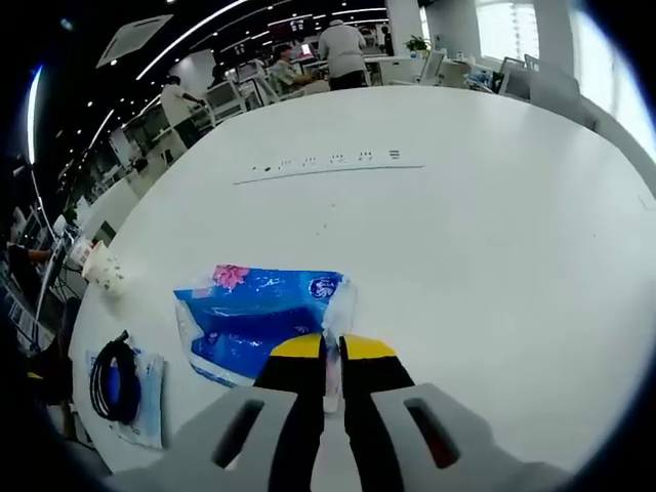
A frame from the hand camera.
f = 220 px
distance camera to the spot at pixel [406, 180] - 0.235 m
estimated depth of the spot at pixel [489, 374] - 0.095 m
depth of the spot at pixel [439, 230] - 0.181 m
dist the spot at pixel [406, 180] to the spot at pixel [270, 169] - 0.207 m
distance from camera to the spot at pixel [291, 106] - 0.620 m
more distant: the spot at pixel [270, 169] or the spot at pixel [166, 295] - The spot at pixel [270, 169]
